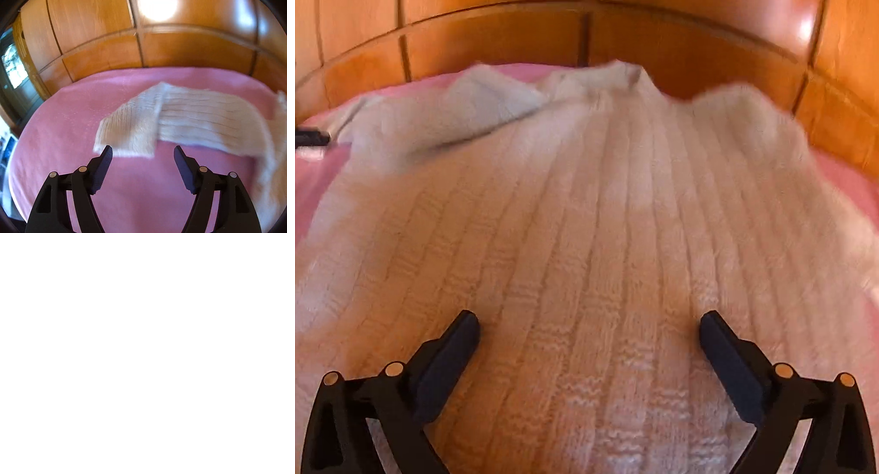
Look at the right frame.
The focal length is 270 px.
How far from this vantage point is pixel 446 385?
75 millimetres

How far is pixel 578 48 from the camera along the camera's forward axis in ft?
1.252

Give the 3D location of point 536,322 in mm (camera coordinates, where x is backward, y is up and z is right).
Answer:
(-116, -38, -23)

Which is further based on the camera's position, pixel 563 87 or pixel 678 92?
pixel 678 92

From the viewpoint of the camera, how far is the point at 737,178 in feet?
0.646

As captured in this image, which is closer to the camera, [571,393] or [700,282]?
[571,393]

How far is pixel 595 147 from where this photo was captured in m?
0.210

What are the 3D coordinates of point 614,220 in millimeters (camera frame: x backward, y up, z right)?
(-159, 10, 17)

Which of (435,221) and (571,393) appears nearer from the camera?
(571,393)

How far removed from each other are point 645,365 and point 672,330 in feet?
0.071

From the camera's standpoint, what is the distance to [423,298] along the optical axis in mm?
118

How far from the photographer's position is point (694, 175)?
19.5cm

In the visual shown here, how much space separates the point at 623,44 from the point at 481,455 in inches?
20.19

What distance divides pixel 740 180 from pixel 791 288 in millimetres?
105

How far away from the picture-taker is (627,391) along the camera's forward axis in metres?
0.096

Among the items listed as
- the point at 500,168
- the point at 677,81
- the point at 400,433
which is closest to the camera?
the point at 400,433

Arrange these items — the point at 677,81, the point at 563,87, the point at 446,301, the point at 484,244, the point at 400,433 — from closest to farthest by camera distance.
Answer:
1. the point at 400,433
2. the point at 446,301
3. the point at 484,244
4. the point at 563,87
5. the point at 677,81

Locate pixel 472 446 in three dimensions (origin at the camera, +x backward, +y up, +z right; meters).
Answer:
(-0.075, -0.083, -0.046)

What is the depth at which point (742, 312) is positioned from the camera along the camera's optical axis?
120 millimetres

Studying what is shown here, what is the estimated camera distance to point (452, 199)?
0.164 metres

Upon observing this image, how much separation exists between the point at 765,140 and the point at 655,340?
0.767ft

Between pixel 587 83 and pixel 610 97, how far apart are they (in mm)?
38

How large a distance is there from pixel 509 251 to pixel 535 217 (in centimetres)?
2.8
